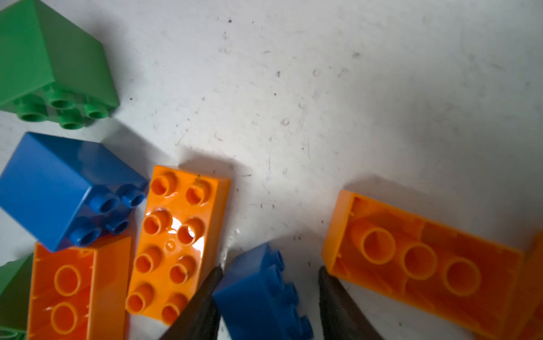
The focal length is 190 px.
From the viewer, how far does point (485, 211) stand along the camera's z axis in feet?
0.298

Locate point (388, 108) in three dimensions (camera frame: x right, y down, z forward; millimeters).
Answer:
(60, -28, 96)

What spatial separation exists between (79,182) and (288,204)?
9.1 centimetres

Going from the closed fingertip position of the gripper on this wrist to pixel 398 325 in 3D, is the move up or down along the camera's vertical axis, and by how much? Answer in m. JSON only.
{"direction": "down", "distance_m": 0.022}

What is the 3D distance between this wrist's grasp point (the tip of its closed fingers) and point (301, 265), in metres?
0.018

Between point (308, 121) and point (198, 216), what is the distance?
0.068 m

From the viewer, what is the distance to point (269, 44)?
102 millimetres

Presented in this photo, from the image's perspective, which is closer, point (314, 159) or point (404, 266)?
point (404, 266)

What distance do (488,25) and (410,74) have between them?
4.2 centimetres

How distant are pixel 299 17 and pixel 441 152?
97 mm

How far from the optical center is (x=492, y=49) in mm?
92

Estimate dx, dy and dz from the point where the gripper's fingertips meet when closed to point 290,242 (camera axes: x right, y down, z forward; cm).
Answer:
(1.1, -1.4, 0.5)

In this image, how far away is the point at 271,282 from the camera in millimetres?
72

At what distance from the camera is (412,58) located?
9.6 cm

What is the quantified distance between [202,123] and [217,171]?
0.026m

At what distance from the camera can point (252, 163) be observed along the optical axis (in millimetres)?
102

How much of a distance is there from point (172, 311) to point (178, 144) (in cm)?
7.5

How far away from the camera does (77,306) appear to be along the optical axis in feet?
0.287

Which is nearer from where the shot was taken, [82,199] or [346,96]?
[82,199]

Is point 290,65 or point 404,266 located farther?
point 290,65

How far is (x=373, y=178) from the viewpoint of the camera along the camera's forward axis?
0.096 meters

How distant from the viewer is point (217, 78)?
0.104 m

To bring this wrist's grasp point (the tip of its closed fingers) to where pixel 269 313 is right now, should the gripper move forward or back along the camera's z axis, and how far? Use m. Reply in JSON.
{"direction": "back", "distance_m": 0.026}

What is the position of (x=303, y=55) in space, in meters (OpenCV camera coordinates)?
(0.017, -0.055, 0.101)

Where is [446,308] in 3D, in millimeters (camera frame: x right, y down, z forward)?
(69, 52, 75)
